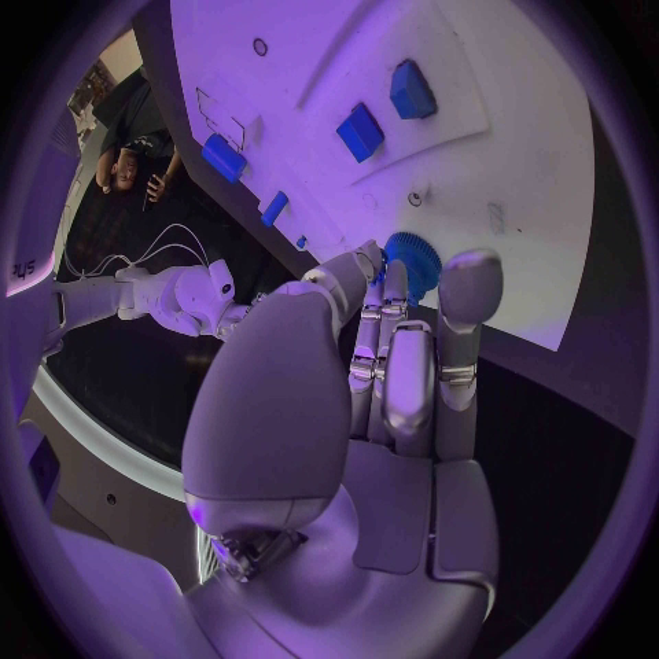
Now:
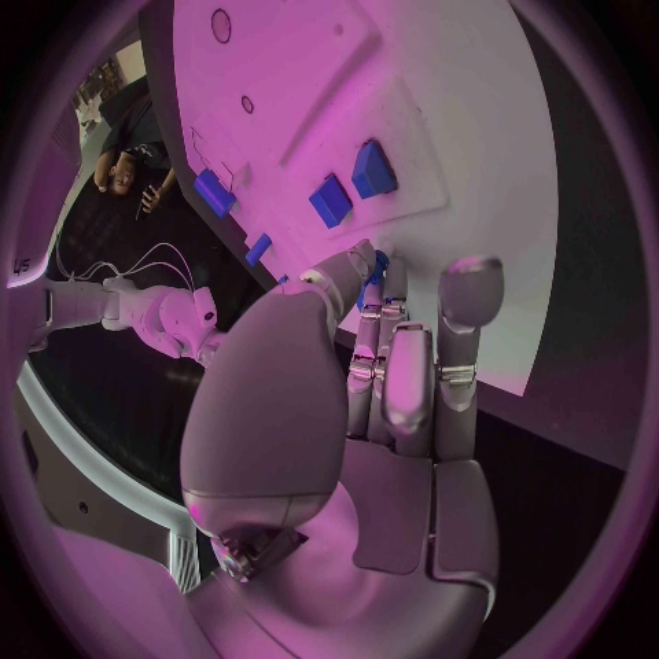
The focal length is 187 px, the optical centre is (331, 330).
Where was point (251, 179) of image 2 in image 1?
[264, 133]
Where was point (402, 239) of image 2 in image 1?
[439, 173]
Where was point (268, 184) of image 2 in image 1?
[283, 134]
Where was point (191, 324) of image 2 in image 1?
[208, 299]
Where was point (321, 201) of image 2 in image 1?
[352, 128]
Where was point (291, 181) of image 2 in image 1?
[311, 124]
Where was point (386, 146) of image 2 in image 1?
[423, 66]
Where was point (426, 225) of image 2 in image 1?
[465, 155]
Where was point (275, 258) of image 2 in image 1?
[291, 218]
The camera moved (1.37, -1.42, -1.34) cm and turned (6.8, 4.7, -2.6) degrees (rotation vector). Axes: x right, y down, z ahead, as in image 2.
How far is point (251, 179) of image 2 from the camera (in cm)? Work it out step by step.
Same point in image 1: (264, 133)
Lens distortion: too large to triangulate
Estimated depth ≈ 16.9 cm
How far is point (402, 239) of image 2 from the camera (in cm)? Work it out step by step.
Same point in image 1: (439, 173)
Lens distortion: too large to triangulate
Estimated depth ≈ 11.6 cm
